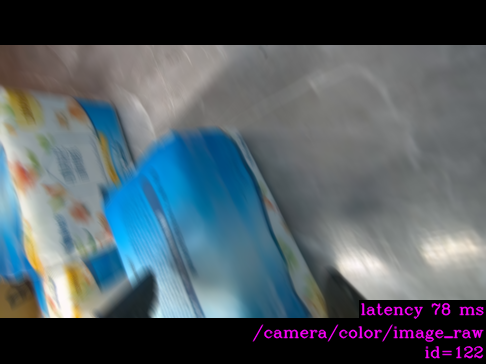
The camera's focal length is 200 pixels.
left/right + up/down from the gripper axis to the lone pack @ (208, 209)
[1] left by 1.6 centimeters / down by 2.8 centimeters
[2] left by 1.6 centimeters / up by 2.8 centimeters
[2] left by 1.6 centimeters / up by 2.8 centimeters
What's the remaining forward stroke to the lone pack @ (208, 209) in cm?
1.5 centimeters.
